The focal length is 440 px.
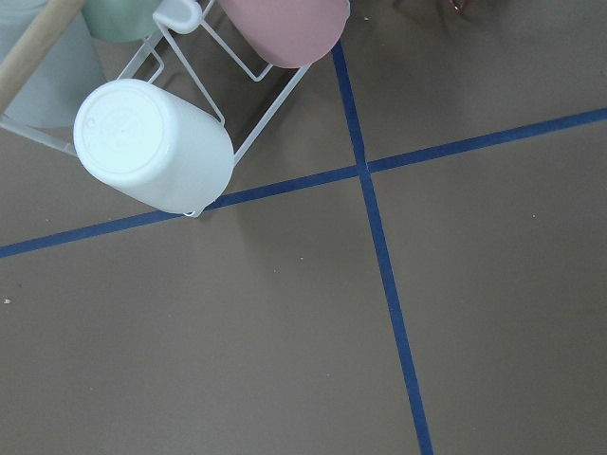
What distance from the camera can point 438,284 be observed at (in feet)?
1.208

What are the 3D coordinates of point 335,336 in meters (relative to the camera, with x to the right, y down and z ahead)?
(0.027, 0.091, 0.376)

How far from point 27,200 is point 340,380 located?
1.090 feet

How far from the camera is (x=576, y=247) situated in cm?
35.7

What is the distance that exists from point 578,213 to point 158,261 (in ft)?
1.174

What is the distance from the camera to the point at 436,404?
36.4cm

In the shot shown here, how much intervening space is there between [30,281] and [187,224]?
0.522 feet

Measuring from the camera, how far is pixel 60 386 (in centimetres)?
40.1

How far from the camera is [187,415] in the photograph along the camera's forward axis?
15.25 inches

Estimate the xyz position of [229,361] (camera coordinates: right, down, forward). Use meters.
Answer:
(-0.065, 0.115, 0.385)

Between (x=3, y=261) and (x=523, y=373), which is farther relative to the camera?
(x=3, y=261)

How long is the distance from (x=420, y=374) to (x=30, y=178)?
15.55 inches

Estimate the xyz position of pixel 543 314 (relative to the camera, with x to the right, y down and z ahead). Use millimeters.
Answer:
(195, 68, 358)

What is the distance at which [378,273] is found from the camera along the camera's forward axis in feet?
1.228

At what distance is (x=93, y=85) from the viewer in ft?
1.040

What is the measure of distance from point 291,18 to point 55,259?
0.302 meters

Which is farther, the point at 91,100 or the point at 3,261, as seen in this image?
the point at 3,261

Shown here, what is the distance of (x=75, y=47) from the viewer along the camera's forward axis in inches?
11.45

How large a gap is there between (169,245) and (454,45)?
30.3cm

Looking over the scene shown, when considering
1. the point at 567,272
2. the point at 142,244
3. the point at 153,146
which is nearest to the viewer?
the point at 153,146

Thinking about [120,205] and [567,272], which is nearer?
[567,272]

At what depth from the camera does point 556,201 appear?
0.361 metres

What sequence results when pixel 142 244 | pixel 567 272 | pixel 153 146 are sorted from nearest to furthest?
1. pixel 153 146
2. pixel 567 272
3. pixel 142 244
